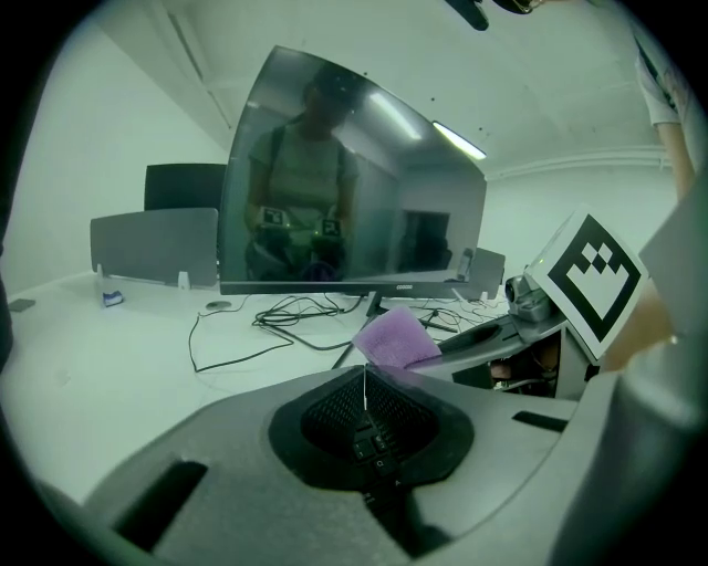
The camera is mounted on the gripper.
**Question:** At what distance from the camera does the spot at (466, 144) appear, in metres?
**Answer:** around 1.900 m

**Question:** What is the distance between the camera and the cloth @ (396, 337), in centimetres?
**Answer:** around 14.0 cm

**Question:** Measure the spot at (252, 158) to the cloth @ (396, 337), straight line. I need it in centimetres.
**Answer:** around 24.6 cm

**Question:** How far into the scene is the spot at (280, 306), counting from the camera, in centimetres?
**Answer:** around 40.9 cm

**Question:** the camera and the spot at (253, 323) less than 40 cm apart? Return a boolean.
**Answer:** true

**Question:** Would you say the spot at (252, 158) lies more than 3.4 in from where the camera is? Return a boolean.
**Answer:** true

